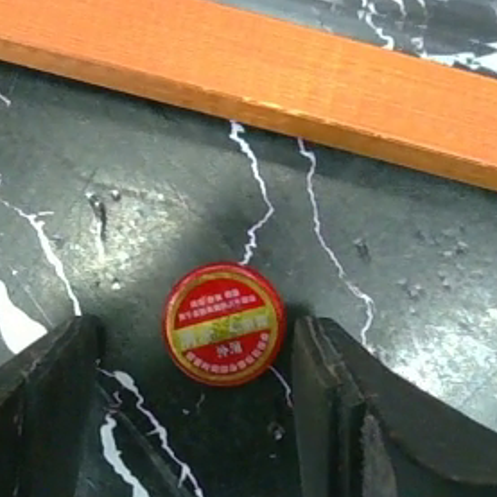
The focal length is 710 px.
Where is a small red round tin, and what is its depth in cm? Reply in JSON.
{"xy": [223, 323], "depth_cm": 14.7}
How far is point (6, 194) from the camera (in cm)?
15.3
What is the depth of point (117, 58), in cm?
13.0
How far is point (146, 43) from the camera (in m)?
0.131
